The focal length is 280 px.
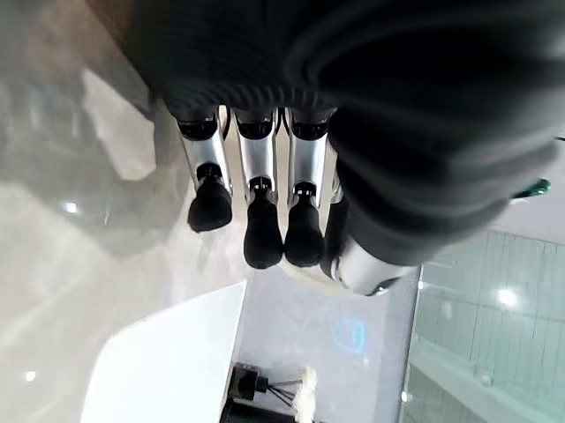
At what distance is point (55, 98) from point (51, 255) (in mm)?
41

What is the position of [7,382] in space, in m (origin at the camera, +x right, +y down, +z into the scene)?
(-0.071, 0.039, 0.068)

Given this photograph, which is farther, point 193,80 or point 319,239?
point 319,239

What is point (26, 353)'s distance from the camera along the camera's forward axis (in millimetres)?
73

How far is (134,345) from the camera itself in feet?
0.431

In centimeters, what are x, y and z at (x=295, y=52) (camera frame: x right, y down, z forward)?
(0.1, -3.1, 4.9)

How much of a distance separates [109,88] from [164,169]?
42mm

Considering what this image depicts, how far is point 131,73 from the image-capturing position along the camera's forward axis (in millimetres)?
90

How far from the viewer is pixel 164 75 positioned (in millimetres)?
70

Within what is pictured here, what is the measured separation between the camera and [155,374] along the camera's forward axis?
0.169m

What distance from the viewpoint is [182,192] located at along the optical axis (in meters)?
0.144

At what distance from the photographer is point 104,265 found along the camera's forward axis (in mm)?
98

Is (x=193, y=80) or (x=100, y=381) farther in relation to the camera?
(x=100, y=381)

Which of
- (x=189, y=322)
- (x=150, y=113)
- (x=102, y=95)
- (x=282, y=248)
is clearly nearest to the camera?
(x=102, y=95)

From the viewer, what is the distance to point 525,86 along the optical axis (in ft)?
0.133

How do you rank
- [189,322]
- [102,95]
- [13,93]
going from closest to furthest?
[13,93]
[102,95]
[189,322]

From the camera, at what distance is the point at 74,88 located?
0.236 feet

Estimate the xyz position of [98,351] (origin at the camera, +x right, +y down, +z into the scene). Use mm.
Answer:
(-72, 47, 104)

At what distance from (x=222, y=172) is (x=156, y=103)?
4.0 centimetres

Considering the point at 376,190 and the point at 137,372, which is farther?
the point at 137,372

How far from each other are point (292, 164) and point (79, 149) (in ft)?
0.263

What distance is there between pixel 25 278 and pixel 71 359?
3.8 centimetres

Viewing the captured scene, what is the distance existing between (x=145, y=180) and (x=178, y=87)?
0.159ft
